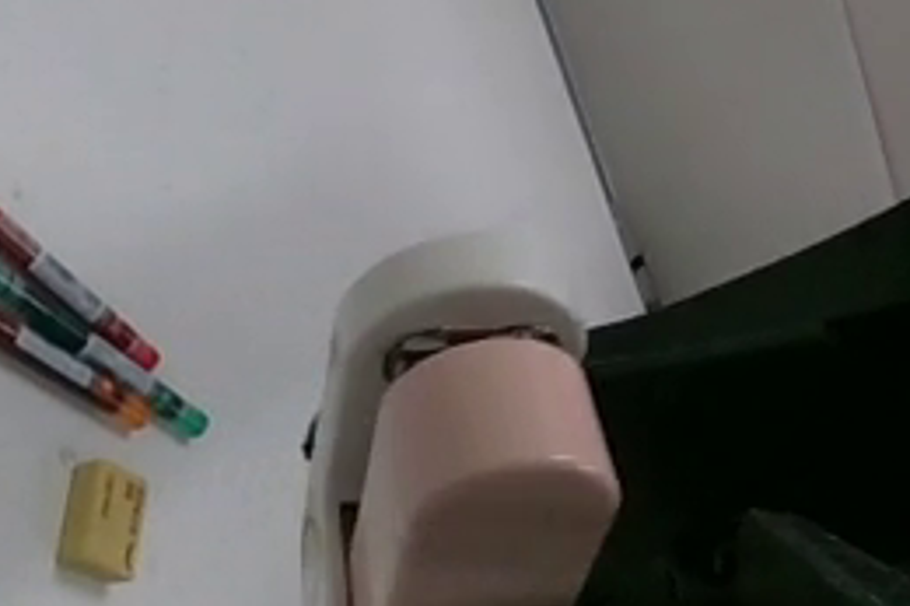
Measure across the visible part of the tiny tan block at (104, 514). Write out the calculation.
True size ≈ 3.5 cm
Edge pixels: (94, 578), (113, 464)
Size in the image = sqrt((113 - 94)^2 + (578 - 464)^2) = 116 px
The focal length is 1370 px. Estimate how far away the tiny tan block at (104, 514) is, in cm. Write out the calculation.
Distance = focal length * true size / size in the image = 1370 * 3.5 / 116 = 41.3 cm
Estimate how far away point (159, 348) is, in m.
0.464
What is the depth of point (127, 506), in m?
0.423
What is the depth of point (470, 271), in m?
0.145
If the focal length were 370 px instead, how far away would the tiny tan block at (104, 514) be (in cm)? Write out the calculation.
Distance = focal length * true size / size in the image = 370 * 3.5 / 116 = 11.2 cm
